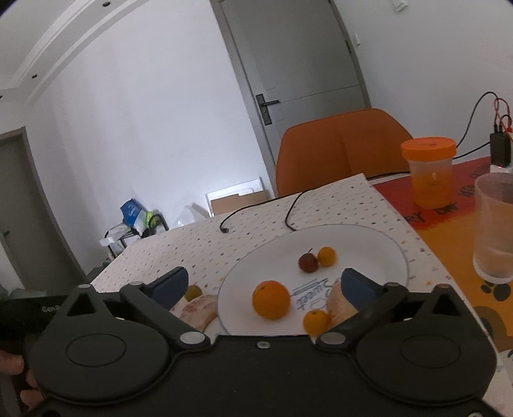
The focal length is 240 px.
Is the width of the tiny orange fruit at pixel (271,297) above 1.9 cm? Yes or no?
Yes.
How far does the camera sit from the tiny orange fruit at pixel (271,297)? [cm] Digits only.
23.4
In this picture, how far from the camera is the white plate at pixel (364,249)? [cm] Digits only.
27.5
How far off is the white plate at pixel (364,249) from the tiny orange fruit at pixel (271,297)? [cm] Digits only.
12.9
